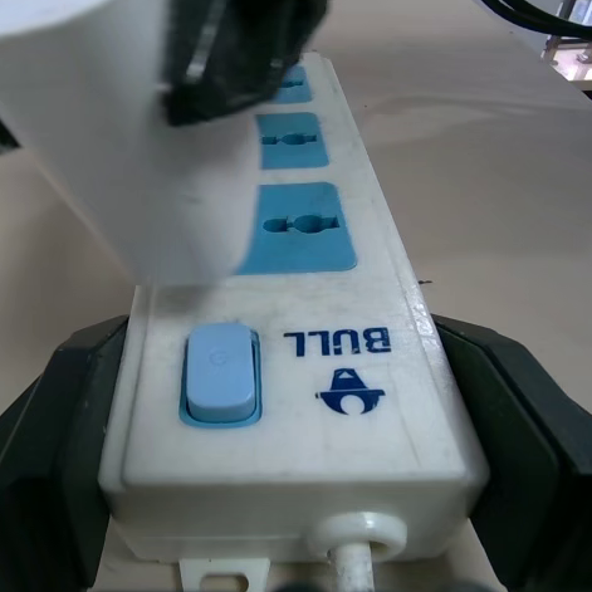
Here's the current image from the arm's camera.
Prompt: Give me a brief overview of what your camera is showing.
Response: A white power strip with blue sockets and a blue switch lies on a pale surface, with dark gripper fingers on either side of it. A blurry white object with a black part is close to the camera at the upper left, hiding some of the strip. Black cables are visible in the top right corner.

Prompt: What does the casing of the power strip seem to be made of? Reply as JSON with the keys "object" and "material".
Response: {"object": "power strip casing", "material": "plastic"}

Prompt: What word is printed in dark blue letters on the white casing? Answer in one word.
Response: BULL

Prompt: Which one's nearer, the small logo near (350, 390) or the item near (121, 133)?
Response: The item near (121, 133).

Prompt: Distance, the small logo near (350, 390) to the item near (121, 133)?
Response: 0.050 m.

